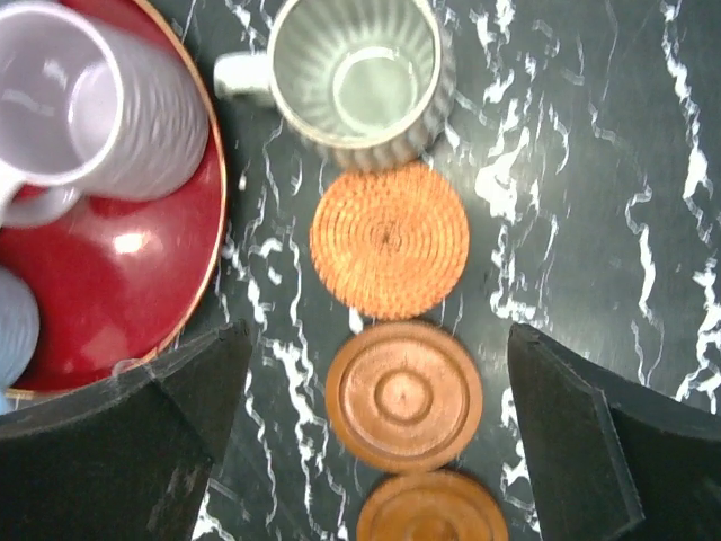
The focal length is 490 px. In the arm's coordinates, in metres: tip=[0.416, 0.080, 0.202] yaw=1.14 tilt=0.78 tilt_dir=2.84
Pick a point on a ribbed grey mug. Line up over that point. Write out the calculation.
Ribbed grey mug: at (355, 70)
Spot straight below the gripper: (420, 274)
Gap right in the picture: about -0.040 m
Gap up in the picture: about 0.131 m
Picture right, in the arm's axes = (cos(yaw), sin(yaw)) = (cos(1.14), sin(1.14)) = (0.418, 0.909)
Picture up, in the arm's axes = (-sin(yaw), cos(yaw)) = (-0.909, 0.418)
Move = gap right * picture right + gap up * picture up = -0.040 * (0.418, 0.909) + 0.131 * (-0.909, 0.418) = (-0.136, 0.018) m
Goal = tip + move = (0.416, 0.080) + (-0.136, 0.018) = (0.280, 0.098) m
Distance to move = sqrt((-0.136)^2 + 0.018^2) = 0.137 m
Already lined up (within 0.02 m)? 0.137 >= 0.02, so no
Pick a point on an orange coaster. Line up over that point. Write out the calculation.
Orange coaster: at (391, 228)
Spot straight below the gripper: (420, 274)
Gap right in the picture: about -0.020 m
Gap up in the picture: about 0.031 m
Picture right, in the arm's axes = (cos(yaw), sin(yaw)) = (cos(1.14), sin(1.14)) = (0.418, 0.909)
Picture up, in the arm's axes = (-sin(yaw), cos(yaw)) = (-0.909, 0.418)
Move = gap right * picture right + gap up * picture up = -0.020 * (0.418, 0.909) + 0.031 * (-0.909, 0.418) = (-0.037, -0.005) m
Goal = tip + move = (0.416, 0.080) + (-0.037, -0.005) = (0.379, 0.075) m
Distance to move = sqrt((-0.037)^2 + (-0.005)^2) = 0.037 m
Already lined up (within 0.02 m)? 0.037 >= 0.02, so no
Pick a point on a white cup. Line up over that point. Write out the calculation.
White cup: at (82, 106)
Spot straight below the gripper: (420, 274)
Gap right in the picture: about -0.224 m
Gap up in the picture: about 0.113 m
Picture right, in the arm's axes = (cos(yaw), sin(yaw)) = (cos(1.14), sin(1.14)) = (0.418, 0.909)
Picture up, in the arm's axes = (-sin(yaw), cos(yaw)) = (-0.909, 0.418)
Move = gap right * picture right + gap up * picture up = -0.224 * (0.418, 0.909) + 0.113 * (-0.909, 0.418) = (-0.196, -0.156) m
Goal = tip + move = (0.416, 0.080) + (-0.196, -0.156) = (0.220, -0.076) m
Distance to move = sqrt((-0.196)^2 + (-0.156)^2) = 0.251 m
Already lined up (within 0.02 m)? 0.251 >= 0.02, so no
